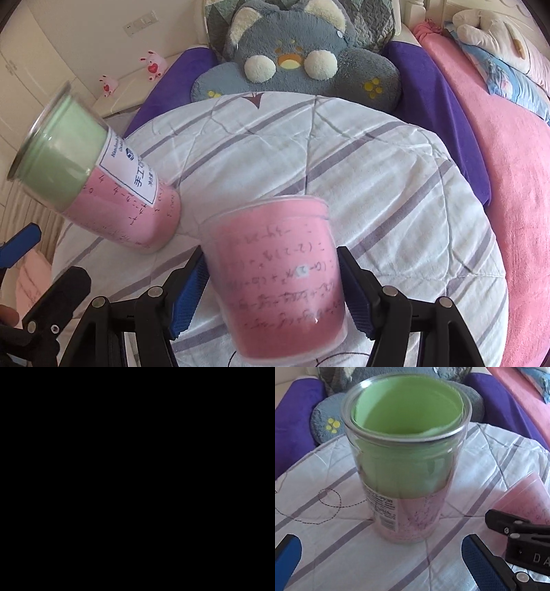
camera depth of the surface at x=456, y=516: 20.1cm
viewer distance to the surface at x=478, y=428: 28.4cm
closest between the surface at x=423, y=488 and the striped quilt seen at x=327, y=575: the surface at x=423, y=488
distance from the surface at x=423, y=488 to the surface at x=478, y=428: 21.8cm
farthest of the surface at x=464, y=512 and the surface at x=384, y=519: the surface at x=464, y=512
